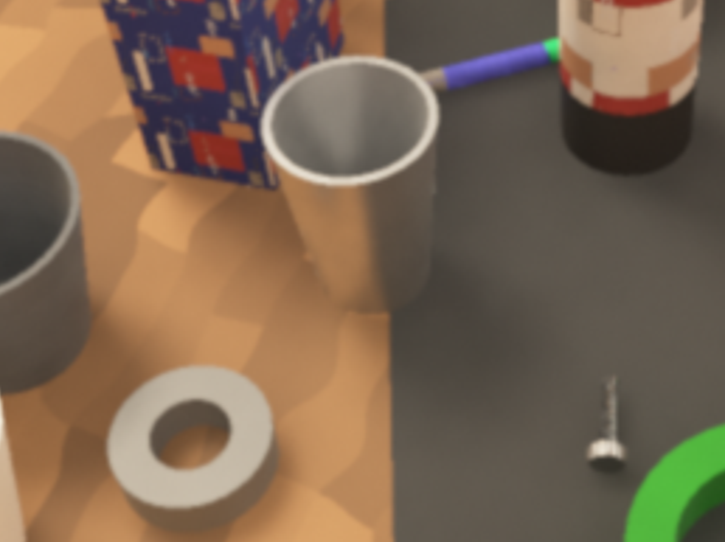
(1) As seen in the photo, which lies farther from the camera: pixel (644, 144) or pixel (310, 181)?
Options: pixel (644, 144) | pixel (310, 181)
Solution: pixel (644, 144)
(2) Depth estimate for pixel (262, 411), please.
Options: 887 millimeters | 614 millimeters
Solution: 614 millimeters
(3) Does the gap between the lens and pixel (184, 23) exceed 1000 millimeters?
Options: No | Yes
Solution: No
